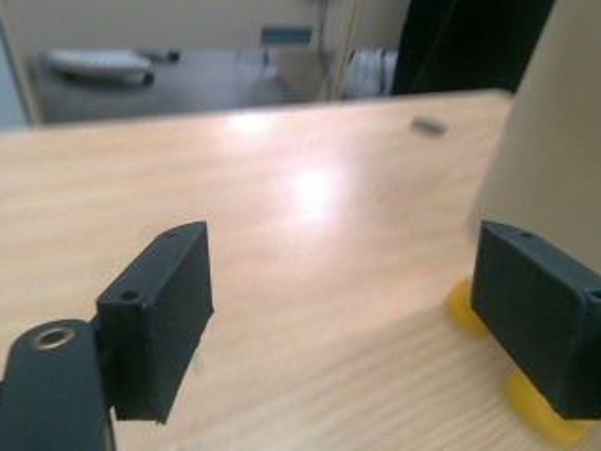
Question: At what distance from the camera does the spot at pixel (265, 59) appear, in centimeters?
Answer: roughly 225.0 centimeters

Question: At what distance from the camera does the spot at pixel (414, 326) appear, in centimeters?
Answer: roughly 28.0 centimeters

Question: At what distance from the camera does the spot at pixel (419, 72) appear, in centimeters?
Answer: roughly 144.2 centimeters

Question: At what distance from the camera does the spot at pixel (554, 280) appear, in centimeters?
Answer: roughly 7.4 centimeters

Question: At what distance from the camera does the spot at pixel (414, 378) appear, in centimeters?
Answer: roughly 24.8 centimeters

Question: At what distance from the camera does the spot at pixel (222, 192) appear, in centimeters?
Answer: roughly 36.1 centimeters

